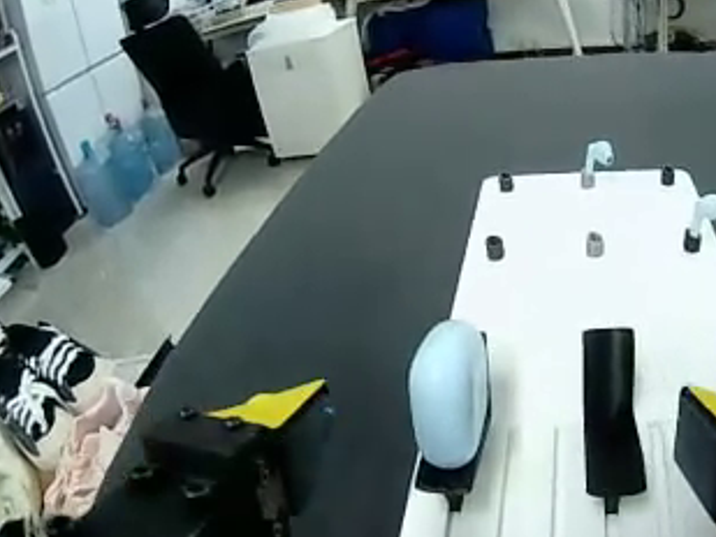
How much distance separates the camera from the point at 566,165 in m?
0.366

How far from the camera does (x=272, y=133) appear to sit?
2.435 meters

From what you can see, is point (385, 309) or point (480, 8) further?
point (480, 8)

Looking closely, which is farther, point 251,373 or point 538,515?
point 251,373

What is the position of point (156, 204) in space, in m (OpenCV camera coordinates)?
(-1.197, -0.322, 2.672)

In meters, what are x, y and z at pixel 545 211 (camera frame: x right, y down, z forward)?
(0.126, -0.038, 0.311)

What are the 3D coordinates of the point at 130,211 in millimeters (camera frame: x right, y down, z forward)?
(-1380, -282, 2689)

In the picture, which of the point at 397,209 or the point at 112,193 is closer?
the point at 397,209

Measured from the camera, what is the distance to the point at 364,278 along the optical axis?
1.060ft

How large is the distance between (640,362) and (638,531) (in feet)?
0.281

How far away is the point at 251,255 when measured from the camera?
1.272 feet

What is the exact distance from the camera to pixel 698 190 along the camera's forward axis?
0.290 metres

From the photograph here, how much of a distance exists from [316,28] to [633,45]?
185.4 cm

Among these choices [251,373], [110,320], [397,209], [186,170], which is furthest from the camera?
[186,170]

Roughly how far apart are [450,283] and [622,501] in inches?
6.69

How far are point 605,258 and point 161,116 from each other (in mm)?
3162

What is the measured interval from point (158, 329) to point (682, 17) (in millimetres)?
3151

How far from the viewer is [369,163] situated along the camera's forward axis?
1.524 ft

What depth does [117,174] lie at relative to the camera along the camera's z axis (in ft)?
8.469

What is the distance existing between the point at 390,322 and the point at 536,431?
4.51 inches

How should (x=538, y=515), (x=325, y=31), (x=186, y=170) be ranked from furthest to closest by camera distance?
(x=186, y=170)
(x=325, y=31)
(x=538, y=515)

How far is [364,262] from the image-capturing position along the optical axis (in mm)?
337

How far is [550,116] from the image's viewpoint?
0.449 meters
